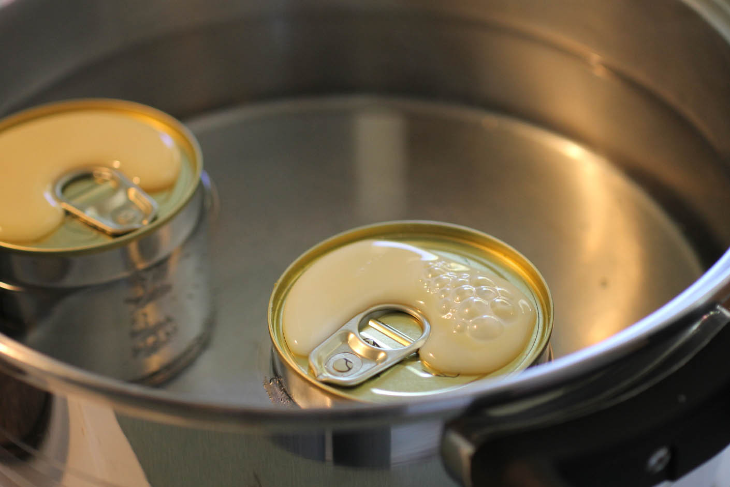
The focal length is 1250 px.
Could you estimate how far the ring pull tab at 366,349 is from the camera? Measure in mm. I'd estimate 320 mm.
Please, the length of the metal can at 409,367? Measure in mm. 74 mm.
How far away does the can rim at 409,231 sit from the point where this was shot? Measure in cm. The depth is 36.0 cm.
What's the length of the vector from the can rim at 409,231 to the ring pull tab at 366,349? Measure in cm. approx 5.2 cm
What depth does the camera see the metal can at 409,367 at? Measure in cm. The camera is 31.9 cm from the metal can at 409,367.
